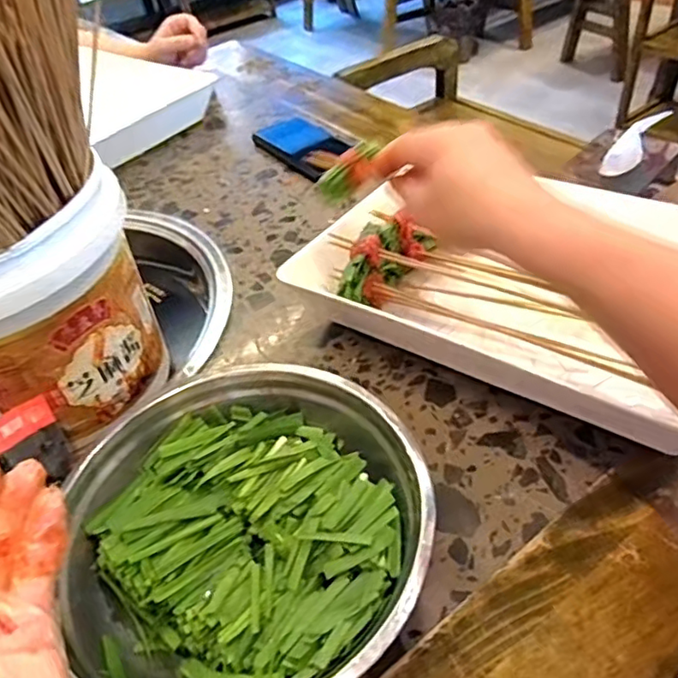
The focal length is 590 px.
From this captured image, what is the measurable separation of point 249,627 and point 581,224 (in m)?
0.263

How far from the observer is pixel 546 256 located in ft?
0.997

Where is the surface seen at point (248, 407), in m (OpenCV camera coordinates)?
(-0.063, 0.048, 0.410)

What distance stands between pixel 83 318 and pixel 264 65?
67.7 centimetres

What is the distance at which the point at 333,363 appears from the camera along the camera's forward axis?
476mm

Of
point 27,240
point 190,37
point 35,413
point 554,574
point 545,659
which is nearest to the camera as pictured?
point 545,659

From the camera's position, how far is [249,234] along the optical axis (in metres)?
0.622

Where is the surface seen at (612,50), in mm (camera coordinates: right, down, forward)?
(1108, -1168, 2392)

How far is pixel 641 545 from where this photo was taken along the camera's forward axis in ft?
1.103

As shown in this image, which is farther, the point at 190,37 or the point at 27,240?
the point at 190,37

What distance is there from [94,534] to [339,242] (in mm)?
270

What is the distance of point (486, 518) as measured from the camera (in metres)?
0.364

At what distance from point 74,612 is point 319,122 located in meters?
0.646

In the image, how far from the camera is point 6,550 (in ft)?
0.839

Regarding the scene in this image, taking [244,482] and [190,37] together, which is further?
[190,37]

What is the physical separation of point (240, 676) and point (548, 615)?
16.8 centimetres

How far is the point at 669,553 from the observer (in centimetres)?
33.1

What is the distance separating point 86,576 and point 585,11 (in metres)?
2.730

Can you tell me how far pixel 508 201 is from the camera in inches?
12.25

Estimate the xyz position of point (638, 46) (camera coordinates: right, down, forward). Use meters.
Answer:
(0.957, -0.933, 1.888)

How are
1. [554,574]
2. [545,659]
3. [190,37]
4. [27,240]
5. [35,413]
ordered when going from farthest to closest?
1. [190,37]
2. [35,413]
3. [27,240]
4. [554,574]
5. [545,659]

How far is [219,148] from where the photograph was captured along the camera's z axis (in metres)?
0.763

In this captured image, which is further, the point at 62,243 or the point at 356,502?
the point at 62,243
